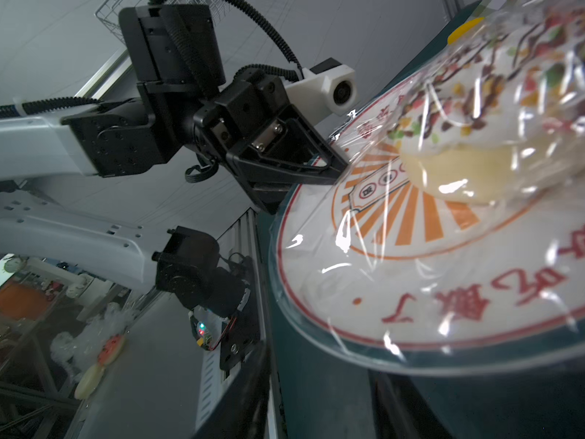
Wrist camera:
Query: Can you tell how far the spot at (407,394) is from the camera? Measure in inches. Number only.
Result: 2.6
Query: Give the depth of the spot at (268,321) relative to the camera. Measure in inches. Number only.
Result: 14.2
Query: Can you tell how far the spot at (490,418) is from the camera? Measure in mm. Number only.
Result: 159
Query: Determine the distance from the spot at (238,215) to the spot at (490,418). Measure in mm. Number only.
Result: 595
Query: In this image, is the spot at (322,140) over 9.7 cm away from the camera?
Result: Yes.
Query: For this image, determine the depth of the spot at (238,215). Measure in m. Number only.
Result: 0.668
